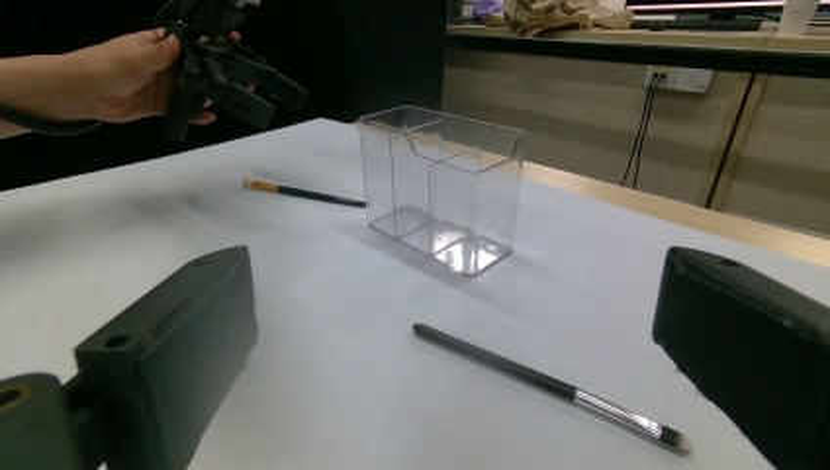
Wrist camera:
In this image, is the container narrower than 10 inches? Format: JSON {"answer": true}
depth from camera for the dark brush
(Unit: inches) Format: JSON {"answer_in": 8.9}
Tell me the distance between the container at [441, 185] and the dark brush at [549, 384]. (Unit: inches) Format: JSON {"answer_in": 5.8}
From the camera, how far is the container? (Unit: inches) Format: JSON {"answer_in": 12.0}
